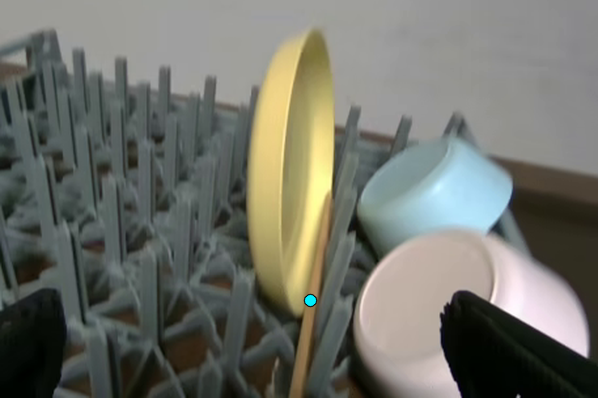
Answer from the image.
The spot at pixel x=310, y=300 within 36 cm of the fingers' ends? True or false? True
